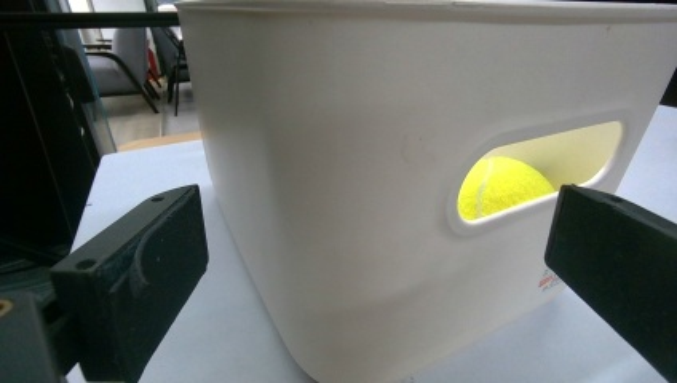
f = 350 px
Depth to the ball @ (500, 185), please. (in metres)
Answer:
0.197
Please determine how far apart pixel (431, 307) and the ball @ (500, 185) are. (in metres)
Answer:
0.090
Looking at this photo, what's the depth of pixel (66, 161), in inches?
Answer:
43.3
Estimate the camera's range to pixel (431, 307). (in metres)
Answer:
0.147
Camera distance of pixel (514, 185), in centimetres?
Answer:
19.7
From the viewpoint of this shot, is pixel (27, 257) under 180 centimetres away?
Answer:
Yes
